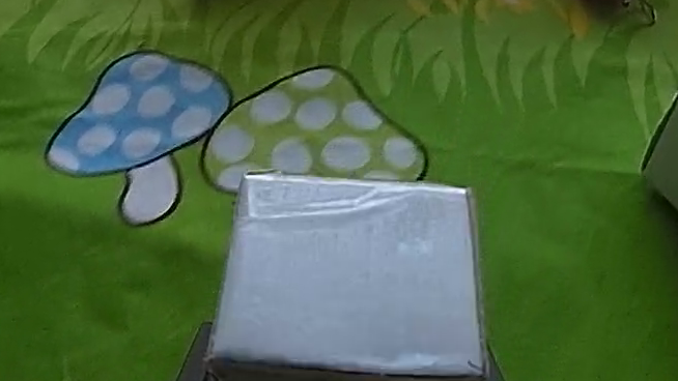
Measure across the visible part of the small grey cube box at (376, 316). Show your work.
Actual size ≈ 3.9 cm
Opposite edges: (217, 306), (484, 323)
Size in pixels = √((484 - 217)² + (323 - 306)²) = 268 px
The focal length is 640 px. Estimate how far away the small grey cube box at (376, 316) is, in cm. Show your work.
Distance = focal length × actual size / size in pixels = 640 × 3.9 / 268 = 9.3 cm
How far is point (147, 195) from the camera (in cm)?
15.7
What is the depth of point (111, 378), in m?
0.126
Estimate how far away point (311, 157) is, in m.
0.169
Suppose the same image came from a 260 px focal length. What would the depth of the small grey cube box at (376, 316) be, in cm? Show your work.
Distance = focal length × actual size / size in pixels = 260 × 3.9 / 268 = 3.8 cm
